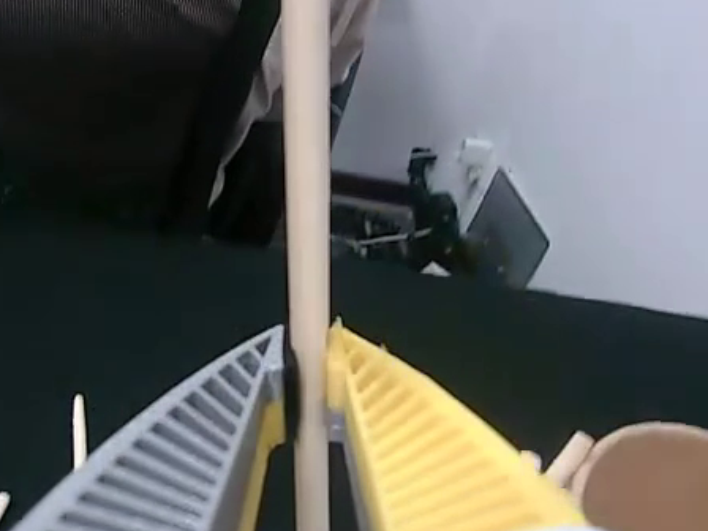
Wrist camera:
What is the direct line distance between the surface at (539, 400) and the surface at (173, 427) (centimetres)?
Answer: 41.2 centimetres
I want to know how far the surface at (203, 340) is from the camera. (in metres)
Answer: 0.417 metres
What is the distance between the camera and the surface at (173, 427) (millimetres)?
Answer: 98 millimetres
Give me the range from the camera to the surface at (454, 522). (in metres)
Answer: 0.086 metres
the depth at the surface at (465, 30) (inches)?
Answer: 60.1 inches
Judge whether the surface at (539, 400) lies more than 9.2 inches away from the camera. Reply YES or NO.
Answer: YES
